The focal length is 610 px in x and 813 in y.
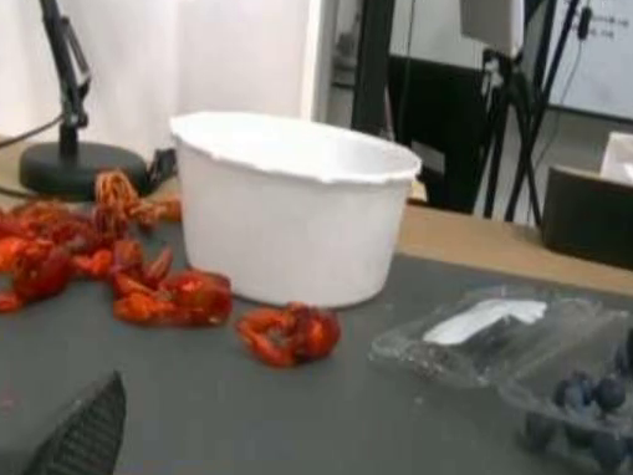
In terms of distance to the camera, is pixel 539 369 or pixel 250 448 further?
pixel 539 369

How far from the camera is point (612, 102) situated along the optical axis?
100.75 inches

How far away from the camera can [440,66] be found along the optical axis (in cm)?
266.1

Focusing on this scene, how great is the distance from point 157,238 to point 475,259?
34.7 cm

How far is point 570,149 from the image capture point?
8.840 feet

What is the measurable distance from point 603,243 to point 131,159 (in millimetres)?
584

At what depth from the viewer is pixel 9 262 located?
414 mm

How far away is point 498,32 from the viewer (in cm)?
137.6

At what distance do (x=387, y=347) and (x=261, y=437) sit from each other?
12.9 centimetres

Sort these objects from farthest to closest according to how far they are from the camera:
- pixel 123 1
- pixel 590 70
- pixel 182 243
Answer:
1. pixel 590 70
2. pixel 123 1
3. pixel 182 243

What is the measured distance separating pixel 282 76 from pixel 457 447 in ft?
1.761

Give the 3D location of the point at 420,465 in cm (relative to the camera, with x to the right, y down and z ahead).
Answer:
(5.9, 9.6, 33.3)

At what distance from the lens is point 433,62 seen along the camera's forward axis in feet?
8.919

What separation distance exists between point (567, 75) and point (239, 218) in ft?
7.845

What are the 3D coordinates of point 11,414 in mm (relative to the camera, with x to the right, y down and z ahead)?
(-165, 72, 323)

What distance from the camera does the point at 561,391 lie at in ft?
1.283

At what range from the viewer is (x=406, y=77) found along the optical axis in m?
2.658

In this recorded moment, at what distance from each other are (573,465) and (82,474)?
1.082ft

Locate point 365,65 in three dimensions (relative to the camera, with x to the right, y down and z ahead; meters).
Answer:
(0.077, -0.201, 0.980)

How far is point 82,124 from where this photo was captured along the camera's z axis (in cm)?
71.2

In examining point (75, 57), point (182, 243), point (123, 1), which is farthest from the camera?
point (123, 1)

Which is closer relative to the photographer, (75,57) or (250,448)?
(250,448)

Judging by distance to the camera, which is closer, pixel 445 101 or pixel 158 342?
pixel 158 342
